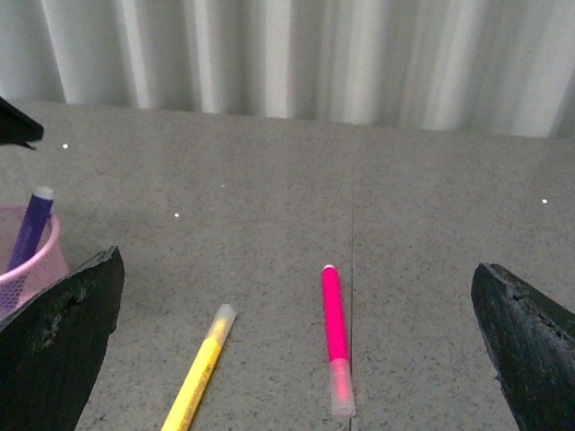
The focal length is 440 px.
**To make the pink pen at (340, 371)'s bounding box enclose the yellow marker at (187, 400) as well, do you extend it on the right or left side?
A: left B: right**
A

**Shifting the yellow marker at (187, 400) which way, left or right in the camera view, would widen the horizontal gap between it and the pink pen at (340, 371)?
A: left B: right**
A

